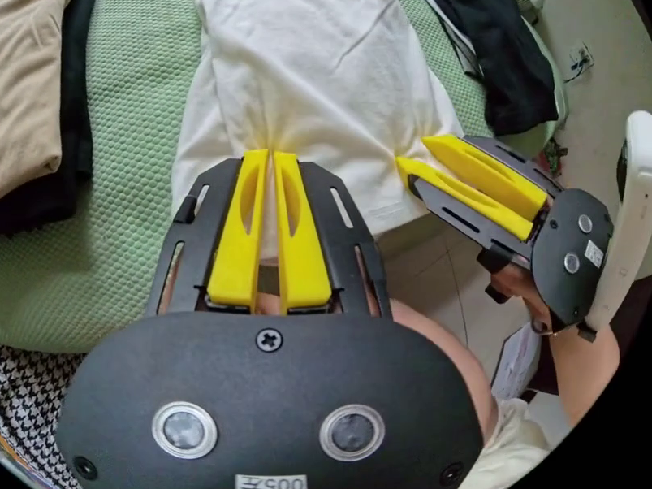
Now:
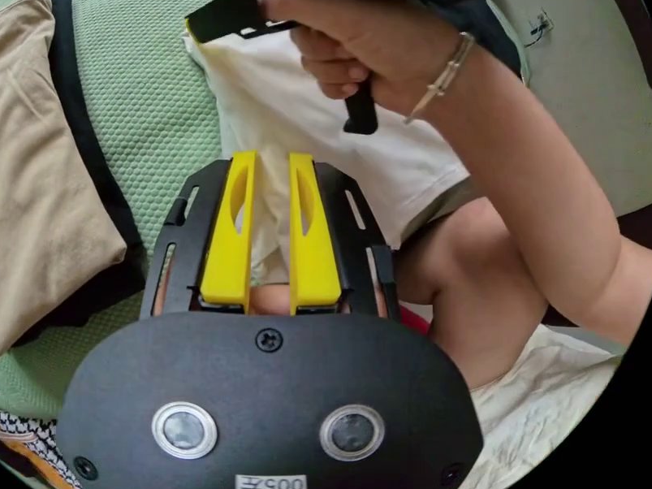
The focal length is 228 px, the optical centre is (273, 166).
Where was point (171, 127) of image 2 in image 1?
[148, 77]
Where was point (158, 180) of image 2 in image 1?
[122, 122]
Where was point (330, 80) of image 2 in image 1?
moved
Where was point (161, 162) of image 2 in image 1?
[130, 106]
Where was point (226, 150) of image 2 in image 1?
[191, 106]
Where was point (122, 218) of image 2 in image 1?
[82, 150]
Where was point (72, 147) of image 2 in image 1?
[56, 73]
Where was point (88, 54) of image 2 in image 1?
[102, 13]
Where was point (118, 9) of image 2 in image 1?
out of view
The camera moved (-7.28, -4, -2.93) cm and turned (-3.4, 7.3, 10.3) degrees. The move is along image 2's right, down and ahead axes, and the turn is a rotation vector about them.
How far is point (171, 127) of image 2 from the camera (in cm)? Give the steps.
Same point in image 1: (148, 77)
Lens distortion: too large to triangulate
Depth by eye ≈ 21.7 cm
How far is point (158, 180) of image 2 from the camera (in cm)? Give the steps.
Same point in image 1: (122, 122)
Lens distortion: too large to triangulate
Depth by eye ≈ 20.5 cm
